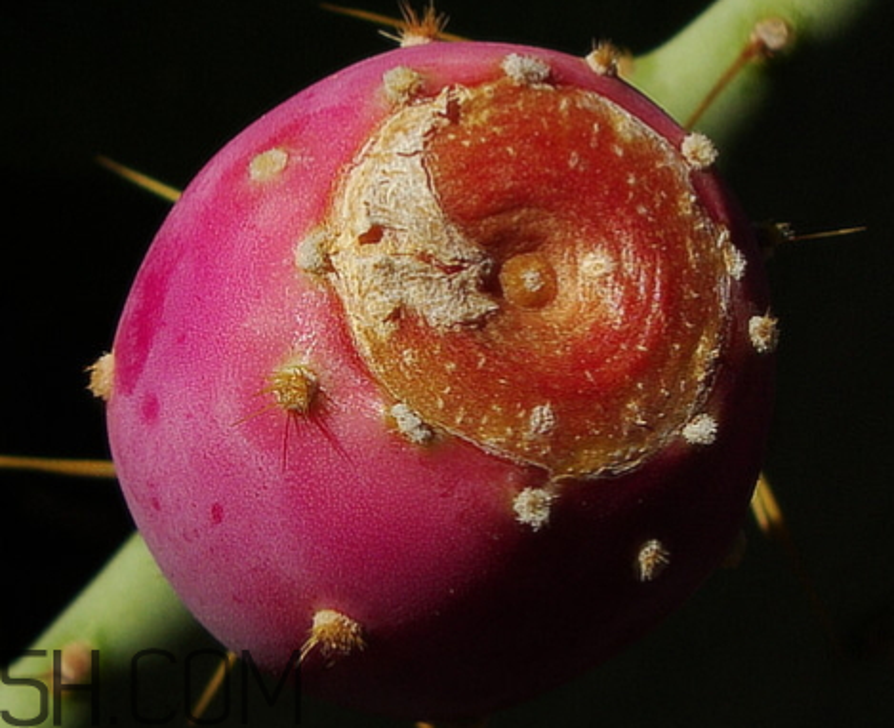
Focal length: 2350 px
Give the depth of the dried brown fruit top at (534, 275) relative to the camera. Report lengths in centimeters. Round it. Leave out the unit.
13
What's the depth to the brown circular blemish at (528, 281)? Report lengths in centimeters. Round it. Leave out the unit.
13
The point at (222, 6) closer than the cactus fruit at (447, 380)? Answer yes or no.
no
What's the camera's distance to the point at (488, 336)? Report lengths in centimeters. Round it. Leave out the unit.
13
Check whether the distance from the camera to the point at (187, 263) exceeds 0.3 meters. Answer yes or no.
no
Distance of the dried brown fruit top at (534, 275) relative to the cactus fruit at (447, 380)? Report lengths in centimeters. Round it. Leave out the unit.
1
